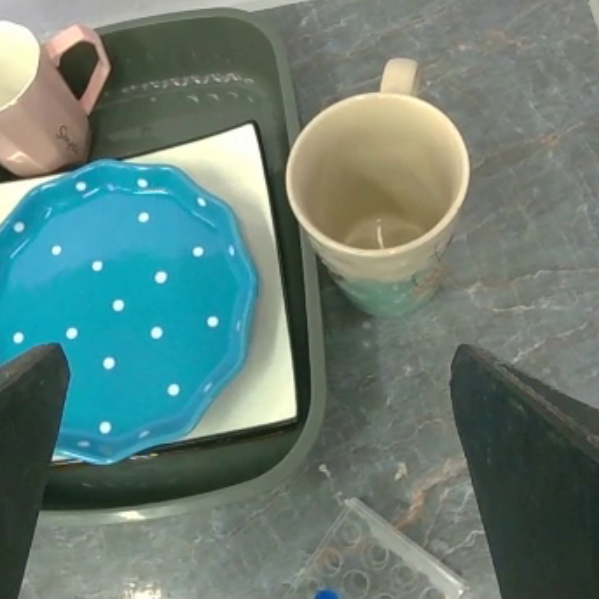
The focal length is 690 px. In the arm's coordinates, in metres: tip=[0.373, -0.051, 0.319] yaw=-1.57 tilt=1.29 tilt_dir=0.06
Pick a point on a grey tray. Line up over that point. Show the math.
Grey tray: at (196, 74)
Going straight down, the gripper lands at: (366, 492)
Gap right in the picture ~ -0.111 m
Gap up in the picture ~ 0.321 m
Picture right, in the arm's axes = (cos(yaw), sin(yaw)) = (cos(-1.57), sin(-1.57)) = (0.001, -1.000)
Picture up, in the arm's axes = (-sin(yaw), cos(yaw)) = (1.000, 0.001)
Move = gap right * picture right + gap up * picture up = -0.111 * (0.001, -1.000) + 0.321 * (1.000, 0.001) = (0.321, 0.111) m
New position = tip + move = (0.373, -0.051) + (0.321, 0.111) = (0.694, 0.060) m
Length of the move = sqrt(0.321**2 + 0.111**2) = 0.340 m
Lined up already (within 0.02 m)? 0.340 >= 0.02, so no
